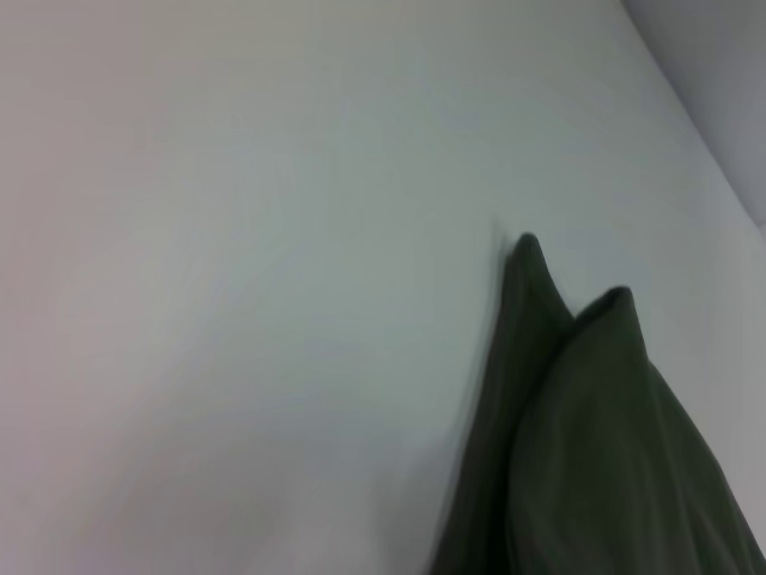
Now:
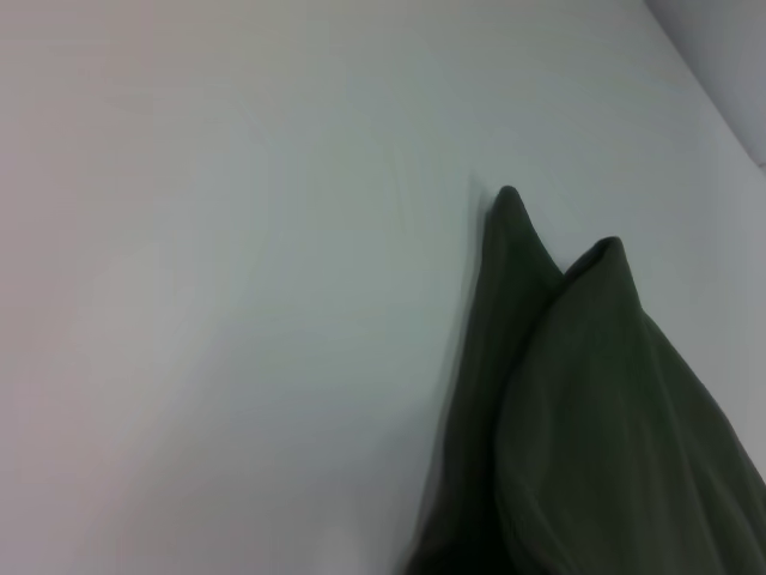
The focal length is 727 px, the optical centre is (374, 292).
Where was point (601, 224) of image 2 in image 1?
[608, 273]
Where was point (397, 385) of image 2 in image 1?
[423, 412]
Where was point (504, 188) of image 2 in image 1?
[525, 235]
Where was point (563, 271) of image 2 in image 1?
[574, 314]
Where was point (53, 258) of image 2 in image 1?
[140, 277]
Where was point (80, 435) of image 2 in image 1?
[158, 437]
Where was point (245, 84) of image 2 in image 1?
[302, 126]
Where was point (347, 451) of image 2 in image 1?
[378, 470]
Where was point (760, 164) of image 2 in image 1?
[758, 223]
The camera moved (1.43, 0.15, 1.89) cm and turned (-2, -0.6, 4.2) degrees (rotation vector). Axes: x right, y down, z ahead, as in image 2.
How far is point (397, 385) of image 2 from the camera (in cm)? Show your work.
Match in image 1: (423, 412)
Lens distortion: small
With the camera's turn undone = (423, 412) rotated by (2, 0.6, -4.2) degrees = (438, 382)
Parallax in x = 438 - 397 = 41 px
Pixels from centre = 438 - 374 = 64 px
Depth = (focal length * move right - pixels from centre * move ahead) / parallax = (727 * 1.43 - 64 * 1.89) / 41 = (1039.61 - 120.96) / 41 = 918.65 / 41 = 22.4 cm
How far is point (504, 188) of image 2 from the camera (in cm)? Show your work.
Match in image 1: (525, 235)
Lens distortion: small
With the camera's turn undone = (525, 235) rotated by (2, 0.6, -4.2) degrees = (528, 198)
Parallax in x = 528 - 504 = 24 px
Pixels from centre = 528 - 374 = 154 px
Depth = (focal length * move right - pixels from centre * move ahead) / parallax = (727 * 1.43 - 154 * 1.89) / 24 = (1039.61 - 291.06) / 24 = 748.55 / 24 = 31.2 cm
